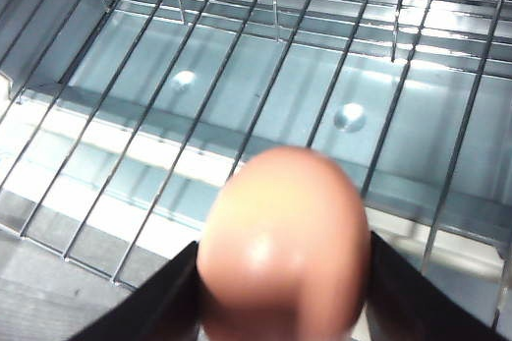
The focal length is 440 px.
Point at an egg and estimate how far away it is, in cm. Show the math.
Pixel: (283, 258)
Edges: (197, 255), (366, 274)
Size in pixels = √((366 − 197)² + (274 − 255)²) = 170 px
Physical size ≈ 3.8 cm
Distance from the camera = focal length × physical size / size in pixels = 440 × 3.8 / 170 = 9.8 cm
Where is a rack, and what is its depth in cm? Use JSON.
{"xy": [457, 25], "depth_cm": 21.2}
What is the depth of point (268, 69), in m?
0.245
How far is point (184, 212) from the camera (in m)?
0.201
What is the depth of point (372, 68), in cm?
22.3
